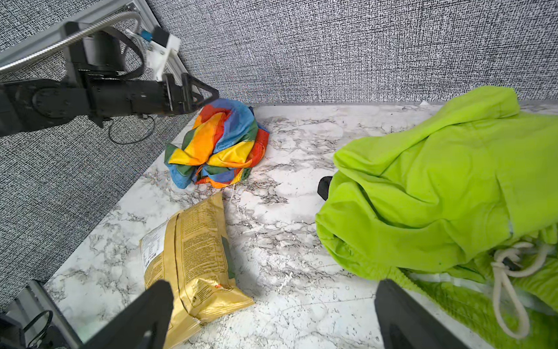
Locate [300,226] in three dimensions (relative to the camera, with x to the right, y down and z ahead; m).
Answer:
(0.042, 0.094, 0.434)

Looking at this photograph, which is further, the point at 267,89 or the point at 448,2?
the point at 267,89

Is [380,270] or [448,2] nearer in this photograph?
[380,270]

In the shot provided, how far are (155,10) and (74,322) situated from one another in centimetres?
85.7

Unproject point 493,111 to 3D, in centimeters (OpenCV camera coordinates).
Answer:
(27.1, -7.5, 28.3)

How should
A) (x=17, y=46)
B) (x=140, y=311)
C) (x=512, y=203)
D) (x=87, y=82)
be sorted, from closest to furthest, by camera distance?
(x=140, y=311), (x=512, y=203), (x=87, y=82), (x=17, y=46)

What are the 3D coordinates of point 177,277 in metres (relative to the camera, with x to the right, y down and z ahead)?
(-0.164, 0.155, 0.357)

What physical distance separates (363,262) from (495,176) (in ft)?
0.594

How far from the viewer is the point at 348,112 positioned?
1.940 ft

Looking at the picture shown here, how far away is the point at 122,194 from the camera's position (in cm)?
75.9

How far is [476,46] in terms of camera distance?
17.45 inches

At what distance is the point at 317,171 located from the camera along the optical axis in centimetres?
50.4

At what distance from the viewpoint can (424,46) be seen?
0.481 m

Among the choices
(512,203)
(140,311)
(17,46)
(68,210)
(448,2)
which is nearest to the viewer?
(140,311)

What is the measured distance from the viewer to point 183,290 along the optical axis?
33.7 cm

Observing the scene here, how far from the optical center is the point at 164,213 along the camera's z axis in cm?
58.5

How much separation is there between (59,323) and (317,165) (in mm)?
639

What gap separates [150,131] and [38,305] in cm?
53.3

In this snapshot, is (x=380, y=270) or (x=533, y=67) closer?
(x=380, y=270)

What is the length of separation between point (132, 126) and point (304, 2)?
65.8 cm

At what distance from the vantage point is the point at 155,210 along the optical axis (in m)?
0.604

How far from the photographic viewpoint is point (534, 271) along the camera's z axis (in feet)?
0.693

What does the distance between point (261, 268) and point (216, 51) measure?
67.4 cm
